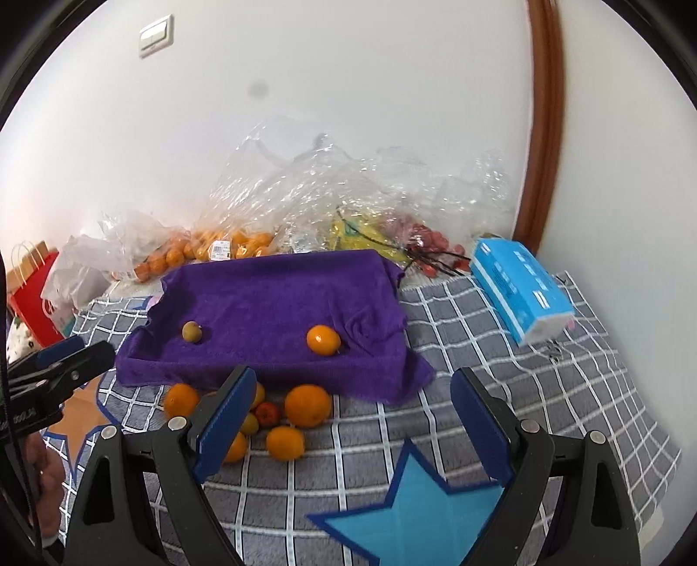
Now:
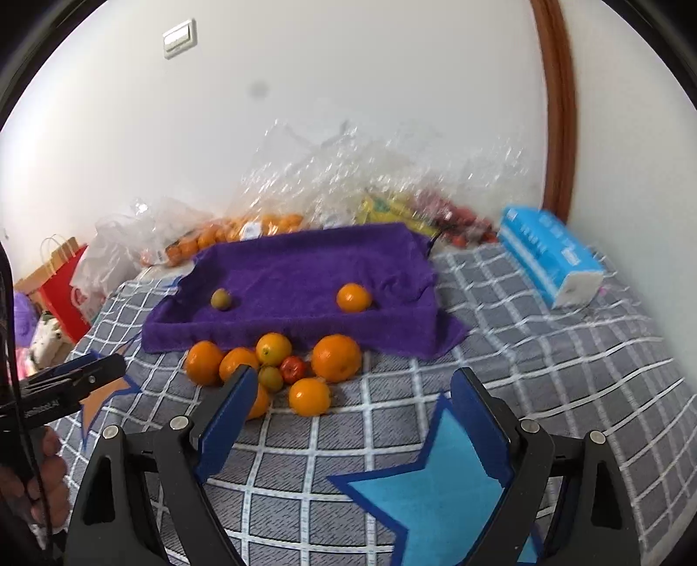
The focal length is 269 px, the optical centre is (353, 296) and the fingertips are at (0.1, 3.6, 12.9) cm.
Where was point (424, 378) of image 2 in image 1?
[390, 426]
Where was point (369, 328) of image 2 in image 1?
[338, 373]
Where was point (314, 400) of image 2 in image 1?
[289, 442]
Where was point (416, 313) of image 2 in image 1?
[384, 363]
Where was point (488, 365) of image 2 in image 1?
[452, 413]
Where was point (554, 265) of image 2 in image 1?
[524, 308]
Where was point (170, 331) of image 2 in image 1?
[144, 369]
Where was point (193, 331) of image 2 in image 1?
[166, 370]
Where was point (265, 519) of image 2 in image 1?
[256, 552]
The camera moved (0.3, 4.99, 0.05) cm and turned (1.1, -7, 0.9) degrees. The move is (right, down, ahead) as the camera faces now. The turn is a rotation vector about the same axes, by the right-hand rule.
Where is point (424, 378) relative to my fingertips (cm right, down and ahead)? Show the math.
Match in image 1: (390, 426)
Lens distortion: too large to triangulate
Depth ~ 20.4 cm
Right of the camera ~ 5.7 cm
Down from the camera ~ 6.6 cm
From the fingertips = (right, down, depth) - fingertips = (5.7, 6.6, 20.4) - (0.1, 3.6, 12.9) = (5.6, 3.0, 7.5) cm
Between the fingers? no
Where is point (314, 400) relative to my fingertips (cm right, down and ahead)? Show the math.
Match in image 1: (289, 442)
Lens distortion: too large to triangulate
Depth ~ 19.2 cm
Right of the camera ~ -3.0 cm
Down from the camera ~ 7.8 cm
From the fingertips = (right, down, depth) - fingertips = (-3.0, 7.8, 19.2) - (0.1, 3.6, 12.9) = (-3.1, 4.2, 6.3) cm
Between the fingers? no
